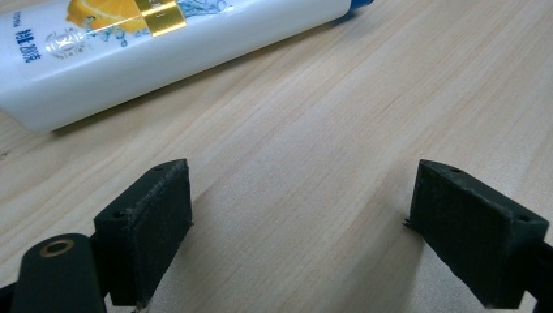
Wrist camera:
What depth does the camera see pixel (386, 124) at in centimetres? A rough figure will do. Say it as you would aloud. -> twelve centimetres
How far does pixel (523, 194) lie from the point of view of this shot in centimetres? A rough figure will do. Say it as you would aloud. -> eleven centimetres
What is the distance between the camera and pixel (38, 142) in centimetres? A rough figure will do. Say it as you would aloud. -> twelve centimetres
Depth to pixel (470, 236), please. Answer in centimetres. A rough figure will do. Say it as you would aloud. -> seven centimetres
